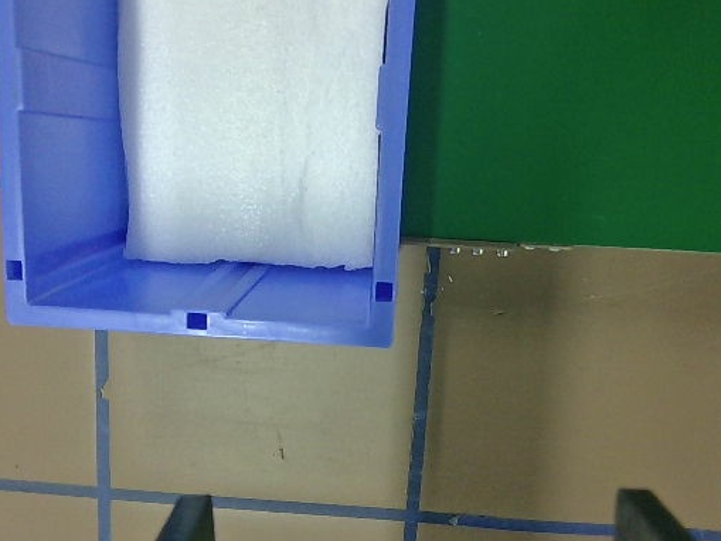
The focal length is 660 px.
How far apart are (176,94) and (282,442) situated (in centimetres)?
26.2

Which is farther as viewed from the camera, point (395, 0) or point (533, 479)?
point (533, 479)

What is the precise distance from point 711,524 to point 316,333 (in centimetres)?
36.9

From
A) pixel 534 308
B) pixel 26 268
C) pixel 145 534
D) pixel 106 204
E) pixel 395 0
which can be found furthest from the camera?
pixel 145 534

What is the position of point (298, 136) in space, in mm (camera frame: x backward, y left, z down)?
(-420, 40, -86)

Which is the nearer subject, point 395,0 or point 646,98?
point 395,0

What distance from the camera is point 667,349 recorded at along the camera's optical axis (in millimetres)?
473

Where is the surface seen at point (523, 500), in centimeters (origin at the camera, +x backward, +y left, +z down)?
(-49.9, -12.4, 17.5)

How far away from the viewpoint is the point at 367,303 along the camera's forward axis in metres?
0.378

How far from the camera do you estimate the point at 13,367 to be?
1.618ft

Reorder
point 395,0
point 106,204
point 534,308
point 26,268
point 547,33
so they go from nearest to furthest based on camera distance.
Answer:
point 395,0
point 26,268
point 547,33
point 106,204
point 534,308

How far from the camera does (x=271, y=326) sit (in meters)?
0.336

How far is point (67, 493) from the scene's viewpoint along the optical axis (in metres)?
0.513

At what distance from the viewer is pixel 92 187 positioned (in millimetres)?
398

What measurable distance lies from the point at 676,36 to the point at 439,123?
13.8 cm

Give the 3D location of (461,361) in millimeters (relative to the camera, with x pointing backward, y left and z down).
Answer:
(-480, -73, 67)

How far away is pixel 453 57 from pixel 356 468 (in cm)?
30.5

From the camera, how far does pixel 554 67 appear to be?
14.59 inches

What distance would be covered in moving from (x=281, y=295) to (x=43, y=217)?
5.29 inches

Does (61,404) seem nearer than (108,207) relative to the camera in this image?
No

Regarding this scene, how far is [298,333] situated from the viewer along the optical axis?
0.336 metres

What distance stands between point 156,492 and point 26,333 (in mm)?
156

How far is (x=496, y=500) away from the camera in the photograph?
19.69 inches
